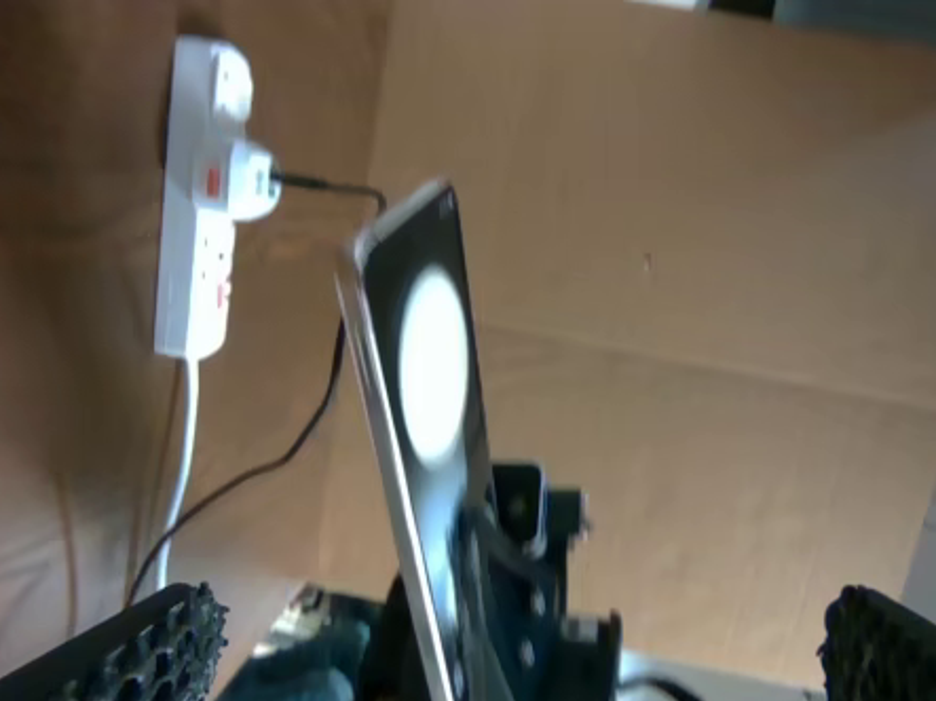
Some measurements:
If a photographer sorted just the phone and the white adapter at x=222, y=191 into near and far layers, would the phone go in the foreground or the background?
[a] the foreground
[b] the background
[a] the foreground
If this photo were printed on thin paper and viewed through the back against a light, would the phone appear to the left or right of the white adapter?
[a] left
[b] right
[a] left
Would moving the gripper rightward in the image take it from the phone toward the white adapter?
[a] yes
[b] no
[b] no
